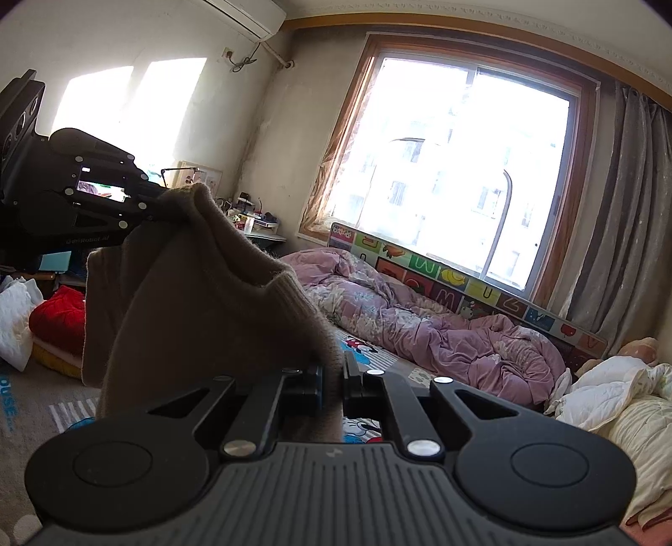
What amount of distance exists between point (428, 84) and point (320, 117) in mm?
764

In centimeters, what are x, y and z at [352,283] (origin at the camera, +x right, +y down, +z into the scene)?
(9.8, -0.1, 158.0)

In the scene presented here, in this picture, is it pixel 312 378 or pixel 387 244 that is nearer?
pixel 312 378

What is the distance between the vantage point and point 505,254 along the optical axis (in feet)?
4.842

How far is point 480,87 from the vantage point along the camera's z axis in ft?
4.735

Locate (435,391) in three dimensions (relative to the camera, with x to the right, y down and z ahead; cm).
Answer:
(2.9, 3.1, 8.2)

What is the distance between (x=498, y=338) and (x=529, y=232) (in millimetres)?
618

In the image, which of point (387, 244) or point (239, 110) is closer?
point (387, 244)

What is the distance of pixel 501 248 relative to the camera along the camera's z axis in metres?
1.482

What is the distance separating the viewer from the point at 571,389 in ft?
3.028

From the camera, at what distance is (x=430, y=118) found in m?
1.600

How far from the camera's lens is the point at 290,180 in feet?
6.765

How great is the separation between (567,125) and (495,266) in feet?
3.211

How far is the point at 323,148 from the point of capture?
76.04 inches

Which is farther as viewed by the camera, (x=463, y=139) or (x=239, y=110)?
(x=239, y=110)

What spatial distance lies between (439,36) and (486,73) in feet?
1.271

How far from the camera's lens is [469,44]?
1378 mm

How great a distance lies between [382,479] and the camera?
4.8cm

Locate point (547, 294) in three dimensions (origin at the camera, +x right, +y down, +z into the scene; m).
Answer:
(1.100, 0.057, 1.331)

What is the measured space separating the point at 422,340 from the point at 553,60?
177.0cm

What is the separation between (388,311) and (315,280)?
0.408 metres

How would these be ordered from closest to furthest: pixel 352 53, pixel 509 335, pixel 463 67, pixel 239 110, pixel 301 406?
pixel 301 406 → pixel 509 335 → pixel 463 67 → pixel 352 53 → pixel 239 110

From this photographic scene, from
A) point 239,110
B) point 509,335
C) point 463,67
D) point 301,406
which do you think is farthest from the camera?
point 239,110
